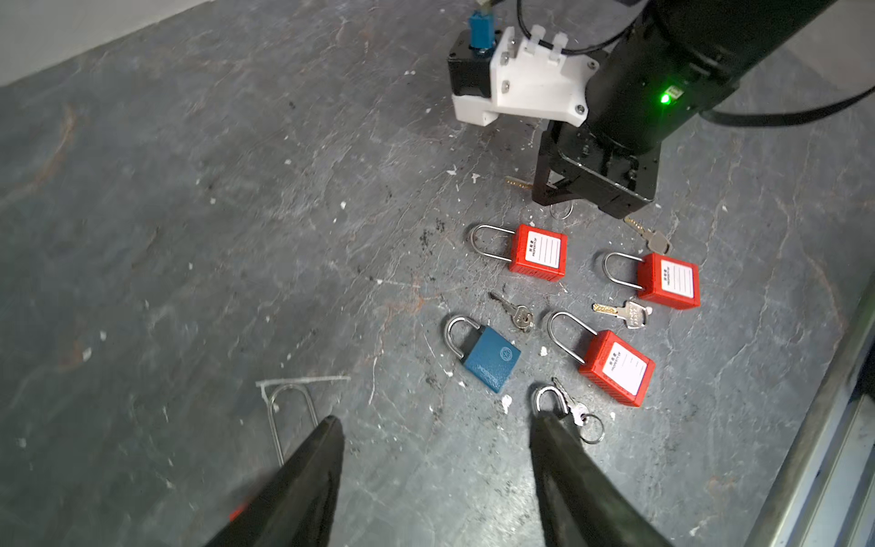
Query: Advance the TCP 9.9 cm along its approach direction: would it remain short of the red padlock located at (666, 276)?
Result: Yes
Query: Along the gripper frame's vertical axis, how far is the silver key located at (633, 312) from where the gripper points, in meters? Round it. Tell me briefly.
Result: You'd move 0.08 m down.
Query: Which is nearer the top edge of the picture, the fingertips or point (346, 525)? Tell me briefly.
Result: The fingertips are nearer the top of the picture than point (346, 525).
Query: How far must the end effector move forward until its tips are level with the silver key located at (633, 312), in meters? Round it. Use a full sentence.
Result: The fingertips would come level with the silver key located at (633, 312) after a forward move of 0.17 m.
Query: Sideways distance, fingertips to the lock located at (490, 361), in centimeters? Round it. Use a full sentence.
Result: To be in line with the lock located at (490, 361), the fingertips should slide 5 cm right.
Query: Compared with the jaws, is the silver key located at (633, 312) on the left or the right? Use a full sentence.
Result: Measured against the claw, the silver key located at (633, 312) lies right.
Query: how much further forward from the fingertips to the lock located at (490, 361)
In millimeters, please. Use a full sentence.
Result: Only counting the approach direction, the lock located at (490, 361) is forward of the fingertip plane by 122 mm.
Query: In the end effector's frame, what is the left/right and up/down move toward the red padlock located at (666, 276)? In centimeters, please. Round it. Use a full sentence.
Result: It's 21 cm right and 5 cm down in the gripper's frame.
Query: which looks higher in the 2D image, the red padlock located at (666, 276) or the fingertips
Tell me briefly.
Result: In the 2D image, the red padlock located at (666, 276) appears higher than the fingertips.
